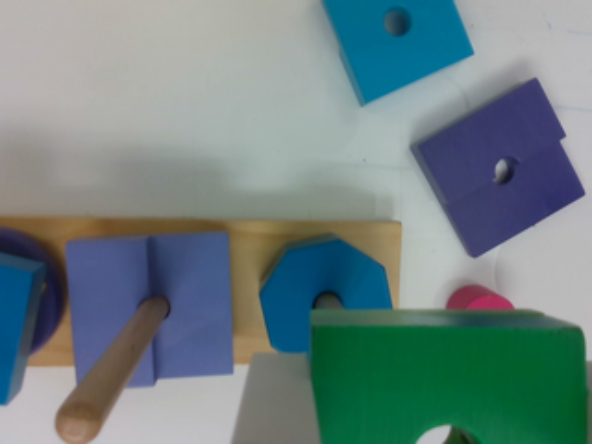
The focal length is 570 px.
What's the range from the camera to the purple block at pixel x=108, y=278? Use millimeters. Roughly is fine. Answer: 287 mm from the camera.
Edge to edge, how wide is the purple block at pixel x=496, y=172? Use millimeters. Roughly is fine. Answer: 83 mm
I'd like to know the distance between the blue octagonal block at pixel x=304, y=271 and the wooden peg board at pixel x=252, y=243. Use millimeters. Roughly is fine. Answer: My estimate is 42 mm.
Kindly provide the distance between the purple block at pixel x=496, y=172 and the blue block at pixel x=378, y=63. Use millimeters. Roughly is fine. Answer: I'd say 103 mm.
